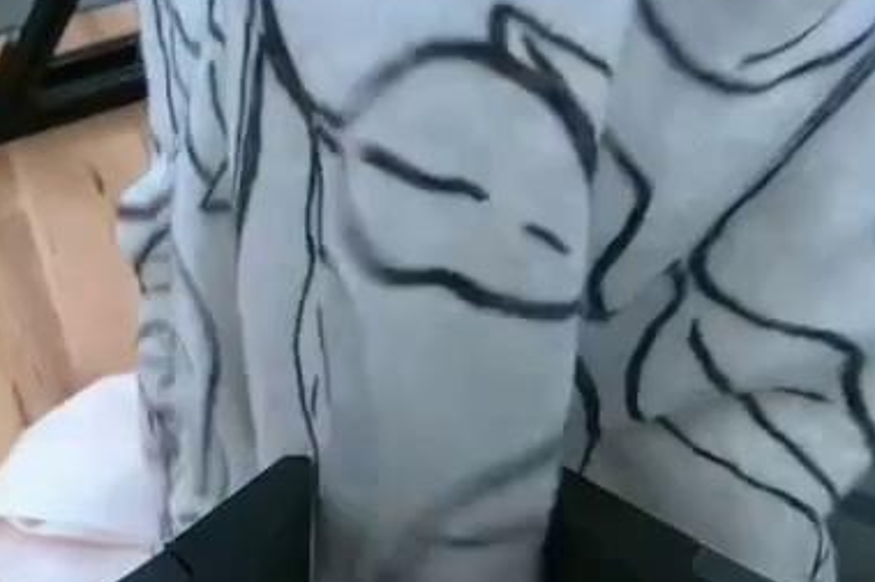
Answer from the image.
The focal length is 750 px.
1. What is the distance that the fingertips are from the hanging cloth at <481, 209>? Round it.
5 centimetres
